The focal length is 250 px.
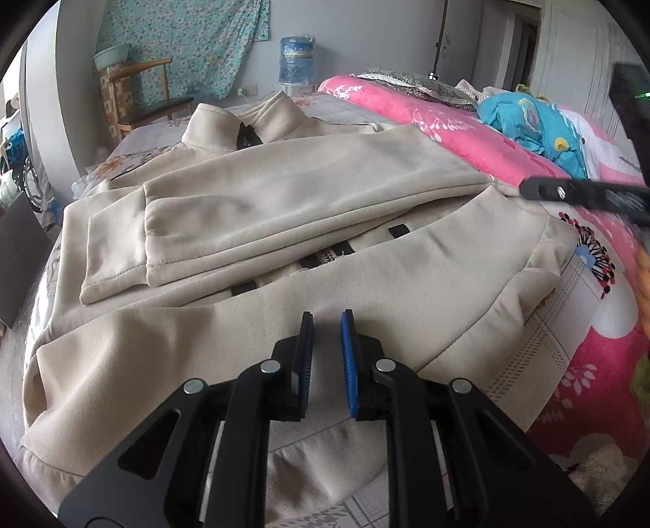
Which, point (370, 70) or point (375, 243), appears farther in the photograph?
point (370, 70)

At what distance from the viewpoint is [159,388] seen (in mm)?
94

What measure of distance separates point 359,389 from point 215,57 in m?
2.056

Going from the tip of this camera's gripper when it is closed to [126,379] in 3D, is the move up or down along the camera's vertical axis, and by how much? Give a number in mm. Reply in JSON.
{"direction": "down", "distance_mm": 28}

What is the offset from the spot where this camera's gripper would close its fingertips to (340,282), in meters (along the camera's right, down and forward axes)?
(0.008, -0.021, 0.015)

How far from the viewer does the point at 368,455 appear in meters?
0.084

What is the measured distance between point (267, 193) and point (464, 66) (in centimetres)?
305.8

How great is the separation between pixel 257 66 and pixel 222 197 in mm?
1910

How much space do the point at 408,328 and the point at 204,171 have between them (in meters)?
0.229

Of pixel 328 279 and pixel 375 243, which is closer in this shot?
pixel 328 279

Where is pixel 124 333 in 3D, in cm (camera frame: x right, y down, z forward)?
(-11.2, 4.1, 9.9)

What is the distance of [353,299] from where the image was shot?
0.140m

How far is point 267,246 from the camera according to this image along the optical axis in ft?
0.521

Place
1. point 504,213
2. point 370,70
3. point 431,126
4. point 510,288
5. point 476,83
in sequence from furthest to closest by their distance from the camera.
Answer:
point 476,83 > point 370,70 > point 431,126 > point 504,213 > point 510,288

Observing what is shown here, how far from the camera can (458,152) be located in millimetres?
363

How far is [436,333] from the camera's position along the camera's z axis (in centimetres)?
12.6

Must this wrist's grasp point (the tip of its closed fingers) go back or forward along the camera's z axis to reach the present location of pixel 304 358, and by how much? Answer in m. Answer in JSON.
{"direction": "back", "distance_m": 0.040}

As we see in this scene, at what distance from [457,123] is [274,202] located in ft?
1.501

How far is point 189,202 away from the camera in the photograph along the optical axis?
17.9cm

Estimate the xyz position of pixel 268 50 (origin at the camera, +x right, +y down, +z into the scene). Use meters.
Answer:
(-0.436, -1.575, 1.354)

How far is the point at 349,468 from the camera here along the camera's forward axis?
80 mm

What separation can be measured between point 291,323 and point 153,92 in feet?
6.599

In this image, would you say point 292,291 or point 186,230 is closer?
point 292,291

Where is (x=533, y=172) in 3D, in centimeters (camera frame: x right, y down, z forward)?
(35.2, -14.8, 29.7)

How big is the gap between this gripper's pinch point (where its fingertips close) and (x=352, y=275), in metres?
0.035

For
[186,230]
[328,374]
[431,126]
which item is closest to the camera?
[328,374]

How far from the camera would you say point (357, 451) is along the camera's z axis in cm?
8.6
